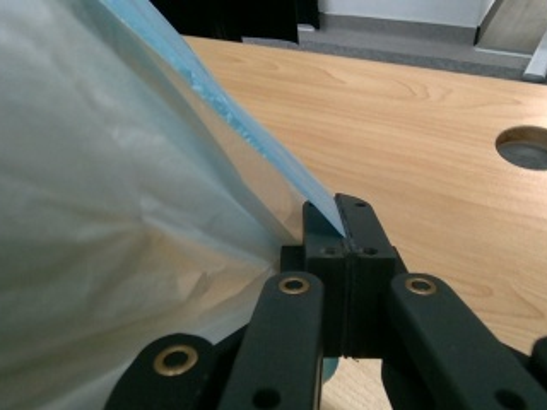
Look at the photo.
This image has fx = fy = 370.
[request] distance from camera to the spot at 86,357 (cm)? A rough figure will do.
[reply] ~18 cm
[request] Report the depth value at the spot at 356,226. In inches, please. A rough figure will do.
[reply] ~4 in
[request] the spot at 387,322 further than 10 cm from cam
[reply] no
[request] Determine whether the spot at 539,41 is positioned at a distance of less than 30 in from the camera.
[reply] no
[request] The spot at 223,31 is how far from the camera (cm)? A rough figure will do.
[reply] ~151 cm
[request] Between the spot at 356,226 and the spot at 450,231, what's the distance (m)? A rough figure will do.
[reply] ~0.16 m
